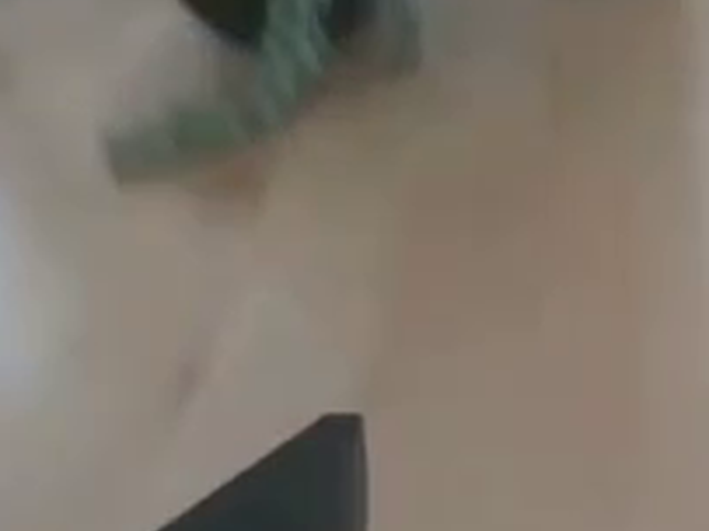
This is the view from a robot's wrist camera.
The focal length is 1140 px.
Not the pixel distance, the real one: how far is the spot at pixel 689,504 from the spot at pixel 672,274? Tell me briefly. Just about 7.9 cm.
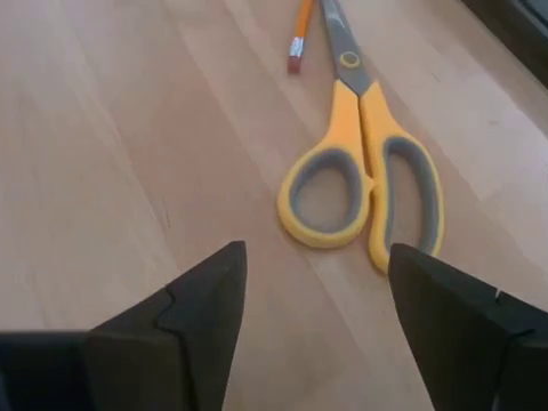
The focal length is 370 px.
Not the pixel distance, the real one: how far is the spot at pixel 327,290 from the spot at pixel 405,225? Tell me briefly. Just about 4.8 cm.
